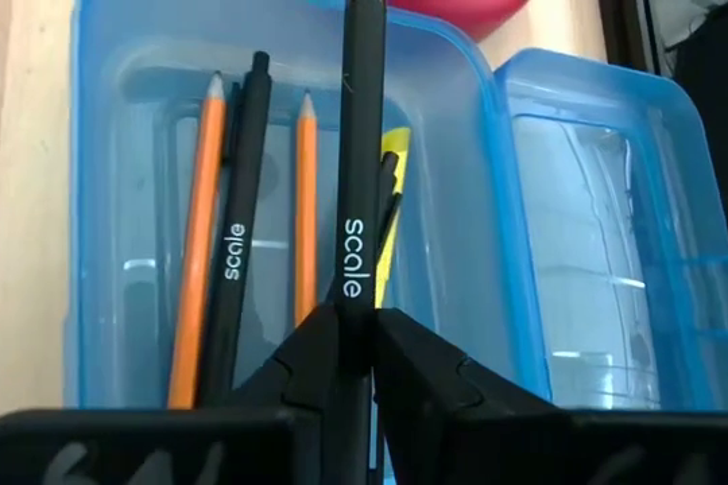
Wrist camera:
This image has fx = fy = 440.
Relative to the gripper's fingertips, the black pen located at (356, 175) is positioned 0.001 m to the right, 0.035 m up and 0.004 m forward.
